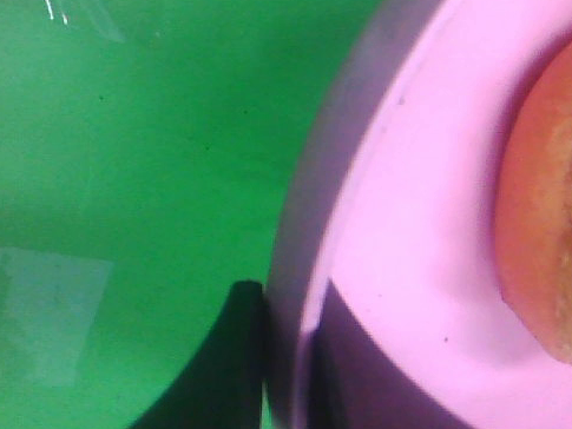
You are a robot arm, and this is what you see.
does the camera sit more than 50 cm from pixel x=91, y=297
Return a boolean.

False

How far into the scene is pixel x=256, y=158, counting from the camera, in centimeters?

26.3 cm

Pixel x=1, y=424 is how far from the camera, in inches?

9.7 in

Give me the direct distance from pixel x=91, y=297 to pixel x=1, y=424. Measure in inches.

2.5 in

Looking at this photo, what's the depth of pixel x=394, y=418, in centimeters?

7.5 cm

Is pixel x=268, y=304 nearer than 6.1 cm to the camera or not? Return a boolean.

False

